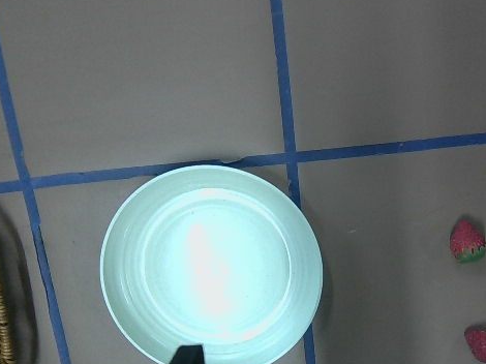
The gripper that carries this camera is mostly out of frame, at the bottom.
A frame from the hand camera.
### How far off is the strawberry at (x=467, y=241) from the hand's fingertips in cm?
30.9 cm

### fingertips—the plate at (x=210, y=262) distance in cm?
31.2 cm

